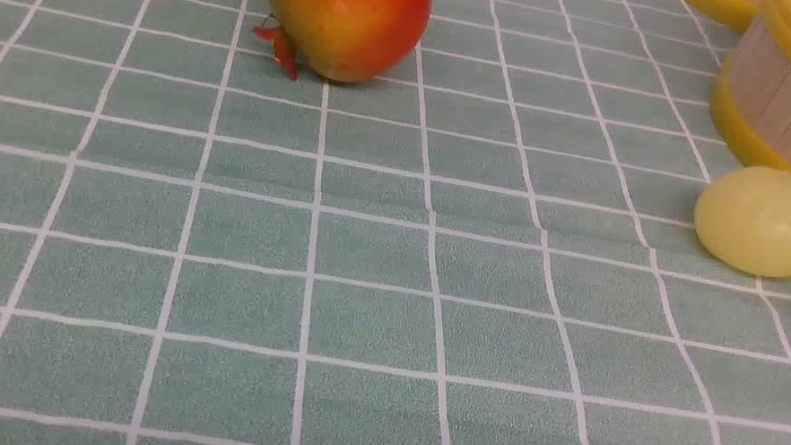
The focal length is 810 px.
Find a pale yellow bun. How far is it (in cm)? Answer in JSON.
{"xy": [764, 222], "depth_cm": 32.4}
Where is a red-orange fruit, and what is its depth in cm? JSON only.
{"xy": [351, 30], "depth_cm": 34.9}
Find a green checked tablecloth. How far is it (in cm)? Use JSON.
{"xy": [180, 349], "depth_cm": 25.4}
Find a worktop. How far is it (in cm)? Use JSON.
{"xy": [135, 349], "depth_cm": 25.1}
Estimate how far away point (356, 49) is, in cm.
35.7
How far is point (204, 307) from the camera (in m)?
0.27
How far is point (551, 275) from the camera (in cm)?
31.6
